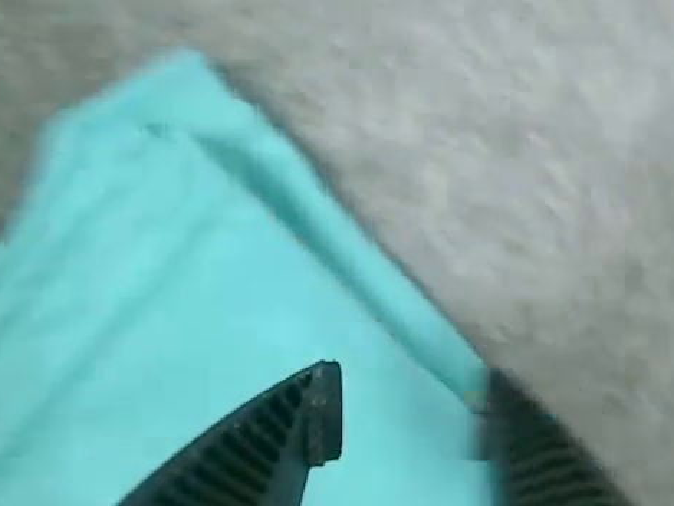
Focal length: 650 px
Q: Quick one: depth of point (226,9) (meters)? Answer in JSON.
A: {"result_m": 0.193}
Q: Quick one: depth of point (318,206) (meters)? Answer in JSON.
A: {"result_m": 0.197}
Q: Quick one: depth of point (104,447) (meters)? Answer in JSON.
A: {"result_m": 0.195}
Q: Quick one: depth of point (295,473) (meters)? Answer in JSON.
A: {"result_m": 0.111}
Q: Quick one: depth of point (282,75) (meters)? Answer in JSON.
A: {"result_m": 0.195}
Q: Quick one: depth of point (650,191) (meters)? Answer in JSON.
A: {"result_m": 0.206}
